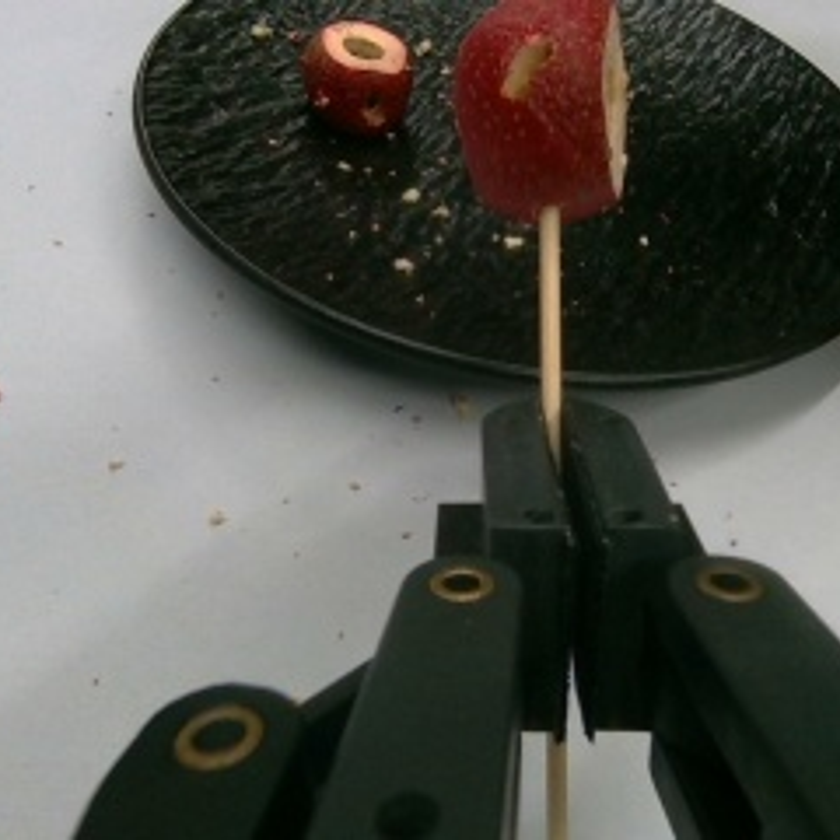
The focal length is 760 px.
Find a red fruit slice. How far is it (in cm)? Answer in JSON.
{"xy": [355, 57], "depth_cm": 19.8}
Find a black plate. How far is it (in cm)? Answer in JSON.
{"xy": [733, 267], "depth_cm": 19.3}
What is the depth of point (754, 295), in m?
0.183
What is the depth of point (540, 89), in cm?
8.5
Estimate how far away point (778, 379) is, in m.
0.189
